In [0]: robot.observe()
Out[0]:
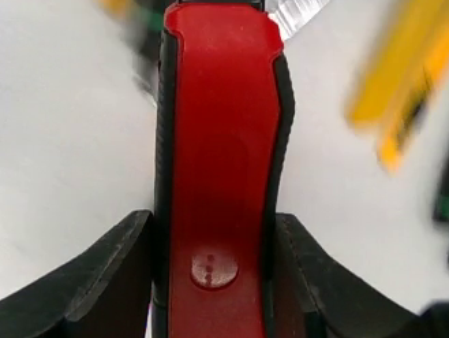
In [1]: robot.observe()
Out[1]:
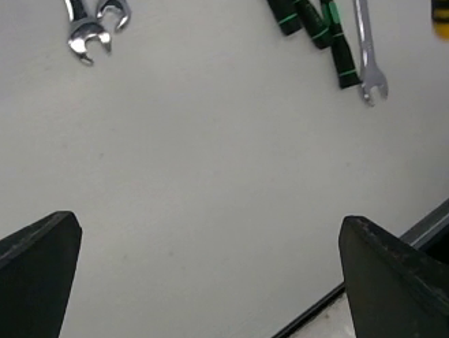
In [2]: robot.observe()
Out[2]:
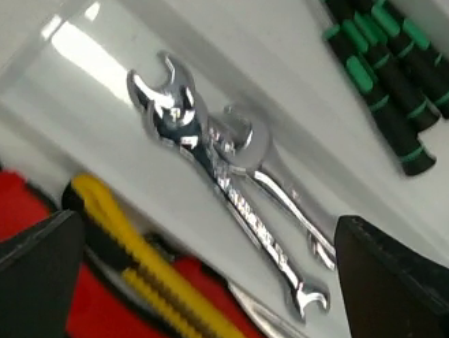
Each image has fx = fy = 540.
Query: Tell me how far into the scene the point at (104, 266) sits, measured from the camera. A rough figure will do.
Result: 25 cm.
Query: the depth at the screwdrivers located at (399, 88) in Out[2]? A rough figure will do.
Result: 30 cm.
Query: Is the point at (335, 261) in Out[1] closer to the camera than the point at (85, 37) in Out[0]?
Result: No.
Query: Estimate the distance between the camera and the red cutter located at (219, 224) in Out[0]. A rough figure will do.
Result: 13 cm.
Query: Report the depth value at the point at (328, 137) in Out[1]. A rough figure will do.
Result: 47 cm.
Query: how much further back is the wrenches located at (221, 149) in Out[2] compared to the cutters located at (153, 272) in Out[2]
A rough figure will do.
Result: 4 cm.
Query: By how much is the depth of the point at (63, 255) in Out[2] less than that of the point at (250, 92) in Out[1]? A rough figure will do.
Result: 30 cm.
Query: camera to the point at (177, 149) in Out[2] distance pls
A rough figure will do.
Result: 27 cm.
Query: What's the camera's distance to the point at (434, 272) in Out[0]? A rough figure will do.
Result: 31 cm.
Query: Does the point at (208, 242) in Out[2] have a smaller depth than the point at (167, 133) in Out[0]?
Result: No.
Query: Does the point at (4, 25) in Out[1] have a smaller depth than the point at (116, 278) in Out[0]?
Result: No.
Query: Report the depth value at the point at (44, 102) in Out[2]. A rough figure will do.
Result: 25 cm.
